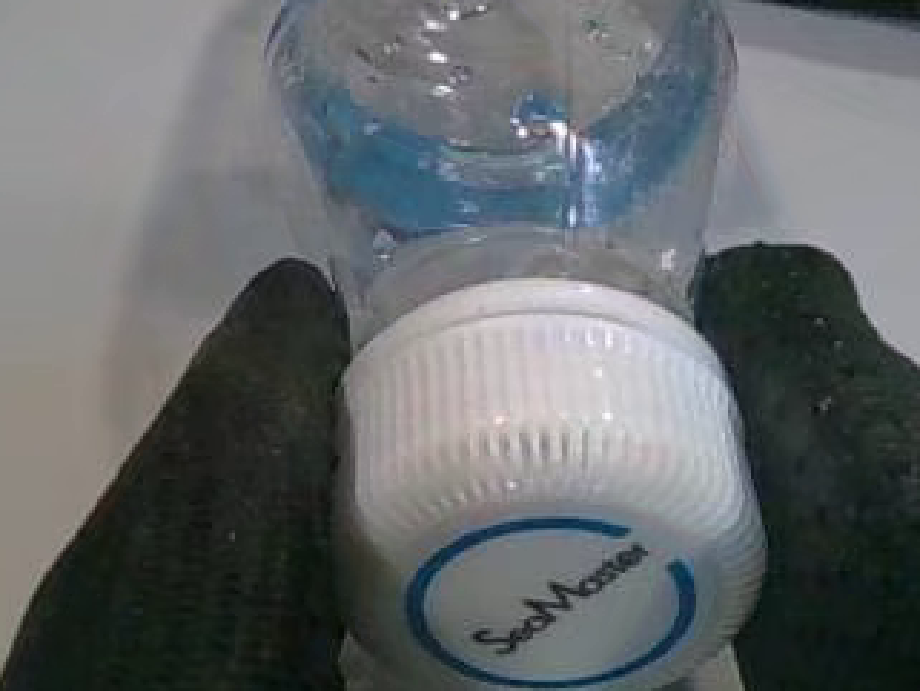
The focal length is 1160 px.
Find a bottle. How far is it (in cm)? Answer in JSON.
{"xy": [497, 53], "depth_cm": 10.8}
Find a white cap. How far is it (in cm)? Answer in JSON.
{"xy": [548, 529], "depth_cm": 7.3}
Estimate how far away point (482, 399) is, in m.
0.074
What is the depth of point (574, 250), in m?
0.091
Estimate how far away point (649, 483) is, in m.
0.072
